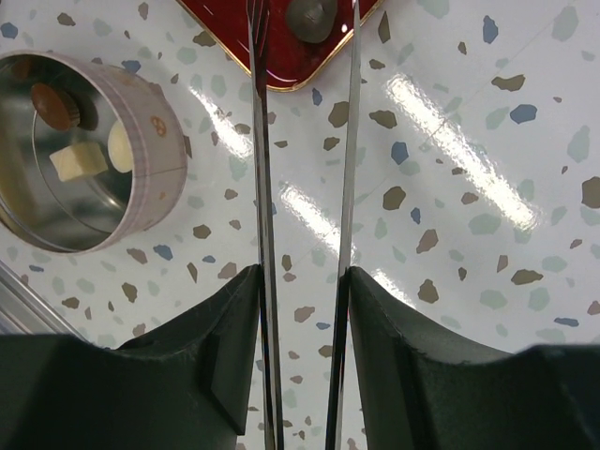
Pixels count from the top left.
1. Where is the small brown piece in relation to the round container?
The small brown piece is inside the round container.
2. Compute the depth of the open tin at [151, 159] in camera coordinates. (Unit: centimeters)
Measured from the camera, the open tin at [151, 159] is 24.3 centimeters away.
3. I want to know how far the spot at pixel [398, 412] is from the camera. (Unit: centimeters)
Measured from the camera, the spot at pixel [398, 412] is 7.0 centimeters away.
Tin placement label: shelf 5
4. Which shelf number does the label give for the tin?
The label gives shelf 5 for the tin.
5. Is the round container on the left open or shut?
Open
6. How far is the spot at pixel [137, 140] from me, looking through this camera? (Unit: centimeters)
The estimated depth of the spot at pixel [137, 140] from the camera is 23.1 centimeters.
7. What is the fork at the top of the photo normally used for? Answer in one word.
Eating
